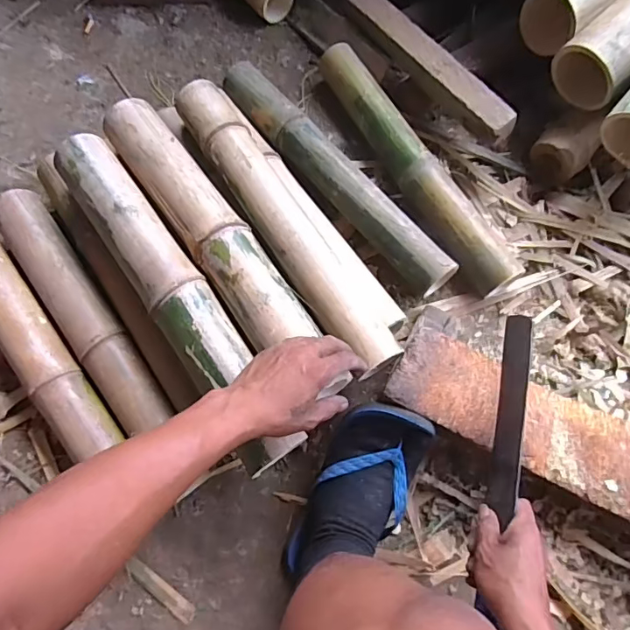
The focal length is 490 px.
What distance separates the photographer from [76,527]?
0.953 feet

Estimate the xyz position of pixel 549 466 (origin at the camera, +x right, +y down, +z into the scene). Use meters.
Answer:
(0.266, 0.173, 0.554)

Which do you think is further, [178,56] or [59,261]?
[178,56]

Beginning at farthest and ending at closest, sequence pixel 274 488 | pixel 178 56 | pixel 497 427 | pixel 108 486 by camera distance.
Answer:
pixel 178 56 > pixel 274 488 > pixel 497 427 > pixel 108 486

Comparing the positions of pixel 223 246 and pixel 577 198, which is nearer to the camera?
pixel 223 246

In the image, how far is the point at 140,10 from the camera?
3.098ft

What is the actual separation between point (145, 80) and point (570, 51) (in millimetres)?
695

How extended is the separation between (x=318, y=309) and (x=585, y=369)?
0.406 metres

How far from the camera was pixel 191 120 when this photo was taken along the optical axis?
2.271ft

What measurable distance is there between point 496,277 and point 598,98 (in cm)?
32.0

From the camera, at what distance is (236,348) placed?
1.827 ft

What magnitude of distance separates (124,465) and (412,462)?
340 mm

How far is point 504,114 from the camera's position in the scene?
73.2cm

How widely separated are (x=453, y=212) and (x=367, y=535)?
1.495 ft

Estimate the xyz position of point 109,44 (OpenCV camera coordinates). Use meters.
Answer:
(-0.380, -0.502, 0.901)

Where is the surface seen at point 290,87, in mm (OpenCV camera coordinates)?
(-43, -408, 874)

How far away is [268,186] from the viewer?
2.092 ft

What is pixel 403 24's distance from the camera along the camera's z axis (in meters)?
0.811

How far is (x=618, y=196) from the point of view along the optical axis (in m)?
0.771

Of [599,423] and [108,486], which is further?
[599,423]

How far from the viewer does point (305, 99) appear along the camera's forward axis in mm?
864

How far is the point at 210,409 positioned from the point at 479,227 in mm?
477

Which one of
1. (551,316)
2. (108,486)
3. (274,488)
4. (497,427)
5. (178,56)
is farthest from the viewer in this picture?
(178,56)
